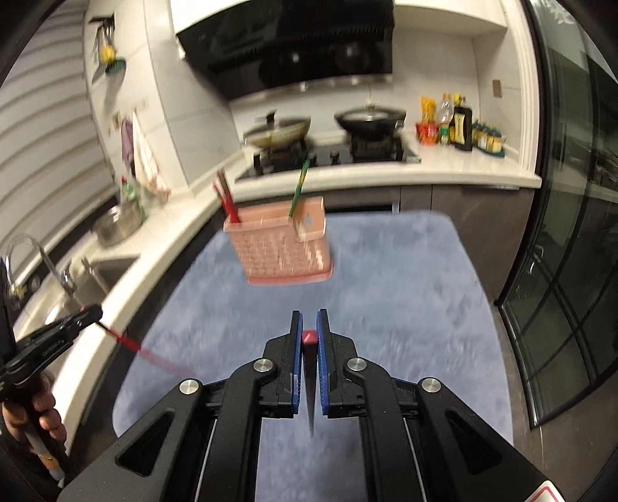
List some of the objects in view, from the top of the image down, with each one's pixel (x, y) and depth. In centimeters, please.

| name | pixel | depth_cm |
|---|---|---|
| clear plastic bottle | [445, 111] | 92.1 |
| metal pot | [371, 122] | 79.4 |
| metal pot | [283, 132] | 88.6 |
| black gas stove | [352, 150] | 96.0 |
| white towel | [147, 174] | 76.5 |
| metal pot | [120, 222] | 69.9 |
| pink plastic basket | [272, 247] | 43.7 |

